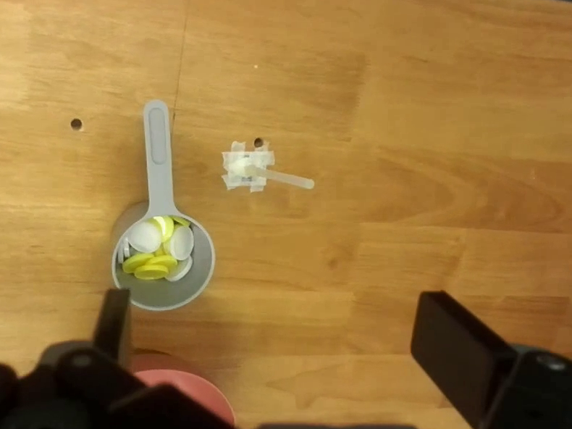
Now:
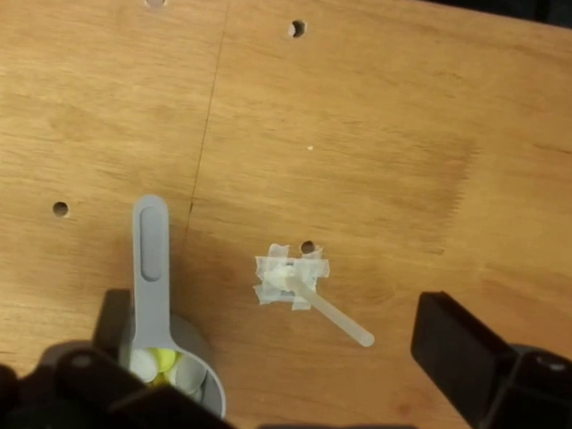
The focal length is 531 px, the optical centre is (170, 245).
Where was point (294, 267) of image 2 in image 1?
[250, 158]
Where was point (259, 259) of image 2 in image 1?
[225, 154]
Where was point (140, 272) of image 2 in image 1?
[150, 157]
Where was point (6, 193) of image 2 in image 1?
[34, 114]
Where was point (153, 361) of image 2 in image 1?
[157, 233]
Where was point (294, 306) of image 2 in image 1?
[251, 189]
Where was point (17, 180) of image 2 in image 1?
[42, 103]
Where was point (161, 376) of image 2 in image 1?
[162, 247]
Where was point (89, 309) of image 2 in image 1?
[101, 205]
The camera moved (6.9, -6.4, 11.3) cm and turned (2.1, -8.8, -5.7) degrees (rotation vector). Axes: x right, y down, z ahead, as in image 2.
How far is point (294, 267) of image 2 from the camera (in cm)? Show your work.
Same point in image 1: (250, 158)
Lens distortion: small
Corrected for the turn = (250, 158) rotated by (-2.1, 8.8, 5.7) degrees = (343, 188)
Parallax in y = 188 - 267 = -79 px
Pixels from centre = 188 - 245 = -57 px
Depth = (focal length * move down - pixels from centre * move ahead) / parallax = (531 * (-6.4) - (-57) * 11.3) / (-79) = (-3398.4 - (-644.1)) / (-79) = -2754.3 / (-79) = 34.9 cm
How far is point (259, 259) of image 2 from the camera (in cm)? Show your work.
Same point in image 1: (225, 154)
Lens distortion: small
Corrected for the turn = (225, 154) rotated by (-2.1, 8.8, 5.7) degrees = (317, 182)
Parallax in y = 182 - 259 = -77 px
Pixels from centre = 182 - 245 = -63 px
Depth = (focal length * move down - pixels from centre * move ahead) / parallax = (531 * (-6.4) - (-63) * 11.3) / (-77) = (-3398.4 - (-711.9)) / (-77) = -2686.5 / (-77) = 34.9 cm
